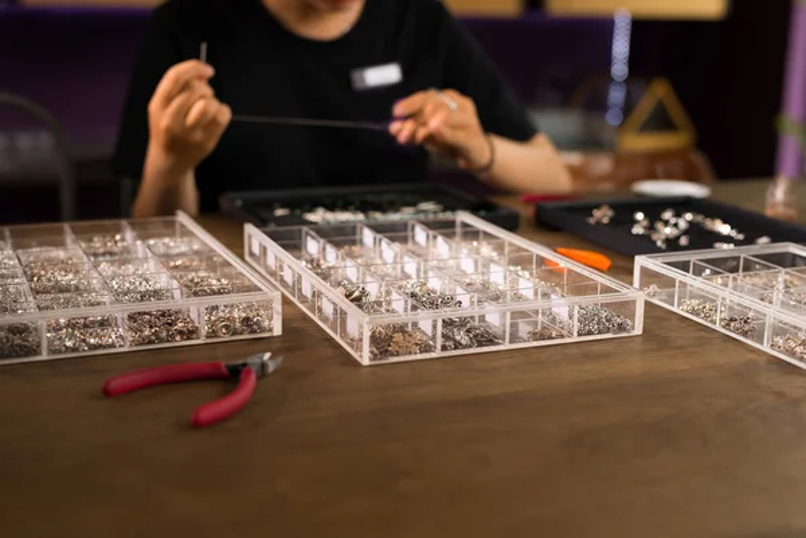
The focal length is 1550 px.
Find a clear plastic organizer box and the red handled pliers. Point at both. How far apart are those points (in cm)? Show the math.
Clear plastic organizer box: pixel (438, 288), depth ≈ 119.4 cm
Red handled pliers: pixel (202, 373), depth ≈ 105.8 cm
Offset in the image plane ≈ 17.4 cm
Depth offset = 119.4 - 105.8 = 13.6 cm
Straight-line distance = √(offset in the image plane² + depth offset²) = √(17.4² + 13.6²) = 22.1 cm
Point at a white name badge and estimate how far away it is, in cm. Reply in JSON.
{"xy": [376, 77], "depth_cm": 176.4}
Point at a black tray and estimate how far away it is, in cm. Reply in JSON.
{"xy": [359, 199], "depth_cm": 156.9}
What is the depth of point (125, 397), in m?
1.037
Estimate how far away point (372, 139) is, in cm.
178.8
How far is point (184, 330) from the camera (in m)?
1.122
